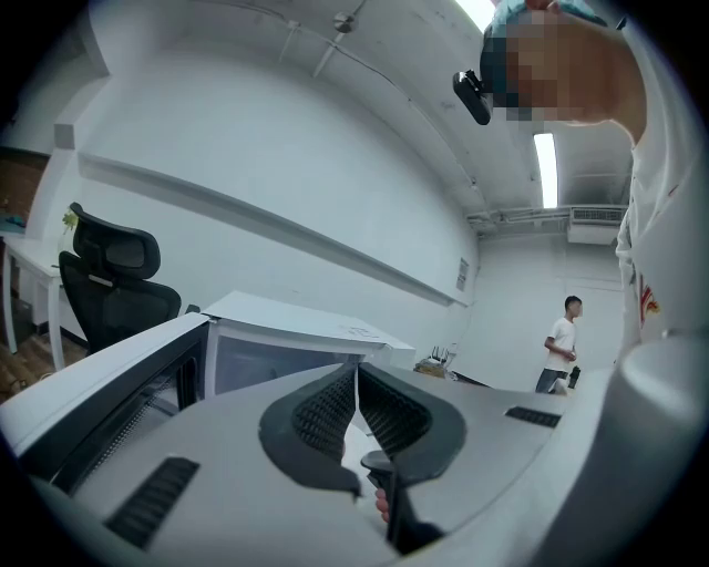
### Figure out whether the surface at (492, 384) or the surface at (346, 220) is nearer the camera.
Of the surface at (346, 220) and the surface at (492, 384), the shallower in depth is the surface at (346, 220).

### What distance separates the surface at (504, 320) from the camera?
The surface at (504, 320) is at a depth of 7.7 ft.

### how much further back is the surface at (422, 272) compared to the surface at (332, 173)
From the camera, the surface at (422, 272) is more distant than the surface at (332, 173) by 2.3 ft.

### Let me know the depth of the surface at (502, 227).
The surface at (502, 227) sits 8.1 ft from the camera.

